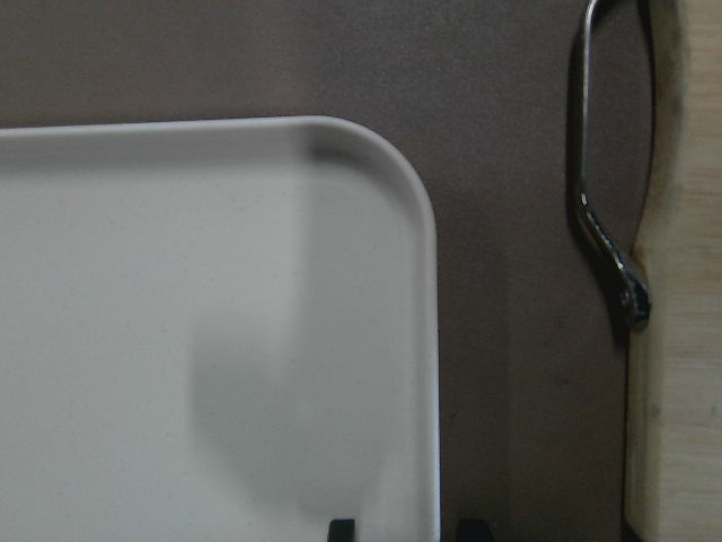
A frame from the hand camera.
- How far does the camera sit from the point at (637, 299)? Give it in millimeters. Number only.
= 135
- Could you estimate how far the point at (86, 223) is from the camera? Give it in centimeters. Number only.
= 16.0
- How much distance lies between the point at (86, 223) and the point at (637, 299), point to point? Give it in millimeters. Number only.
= 159
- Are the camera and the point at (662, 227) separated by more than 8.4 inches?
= no
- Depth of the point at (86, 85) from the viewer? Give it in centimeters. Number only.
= 16.1
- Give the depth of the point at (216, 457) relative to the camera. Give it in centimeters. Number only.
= 15.6
